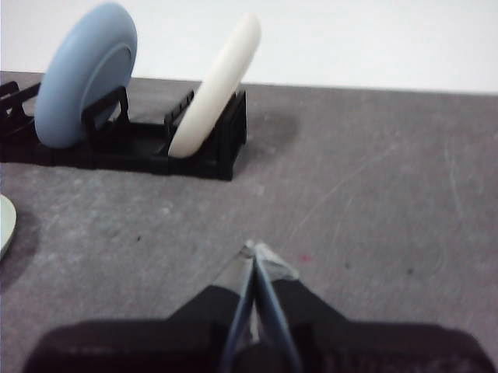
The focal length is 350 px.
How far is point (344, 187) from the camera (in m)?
0.412
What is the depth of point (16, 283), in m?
0.292
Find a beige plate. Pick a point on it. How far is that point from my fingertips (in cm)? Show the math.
Where the fingertips would meet: at (254, 253), depth: about 13.4 cm
Beige plate: at (219, 86), depth: about 33.8 cm
Forward = object depth - fingertip depth = 33.8 - 13.4 = 20.4 cm
Right of the fingertips: about -3.5 cm
Down from the fingertips: about -12.1 cm
Straight-line distance = sqrt(forward^2 + right^2 + down^2) = sqrt(20.4^2 + (-3.5)^2 + (-12.1)^2) = 24.0 cm
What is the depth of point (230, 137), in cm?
41.0
